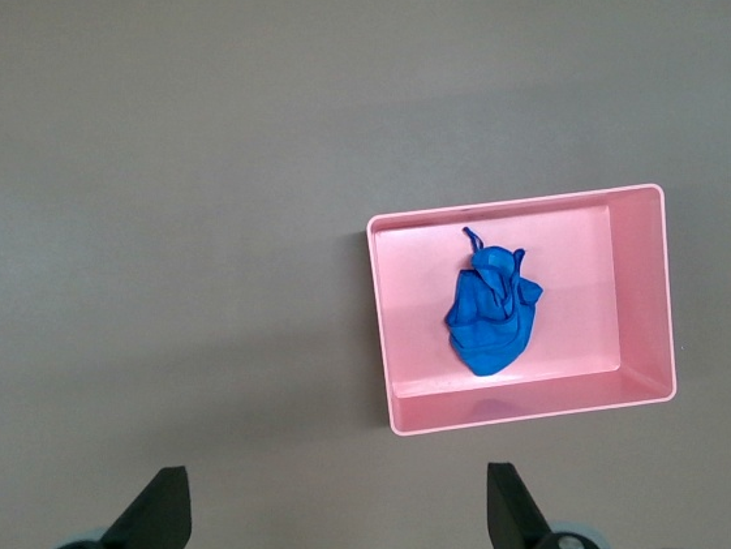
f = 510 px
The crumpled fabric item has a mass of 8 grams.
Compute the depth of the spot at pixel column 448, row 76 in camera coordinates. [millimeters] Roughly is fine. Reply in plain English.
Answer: Approximately 628 millimeters.
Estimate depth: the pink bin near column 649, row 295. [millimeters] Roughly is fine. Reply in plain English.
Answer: I'd say 591 millimeters.
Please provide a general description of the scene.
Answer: A crumpled piece of blue fabric lies inside a pink container on a plain grey surface. Two dark gripper fingers are visible at the bottom edge of the view.
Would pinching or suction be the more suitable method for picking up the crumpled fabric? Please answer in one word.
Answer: Pinching
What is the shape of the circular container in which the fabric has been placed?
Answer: It is rectangular, not circular.
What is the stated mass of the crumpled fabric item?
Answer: 8 grams
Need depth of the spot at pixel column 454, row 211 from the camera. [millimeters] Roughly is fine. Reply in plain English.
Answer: Estimated at 576 millimeters.
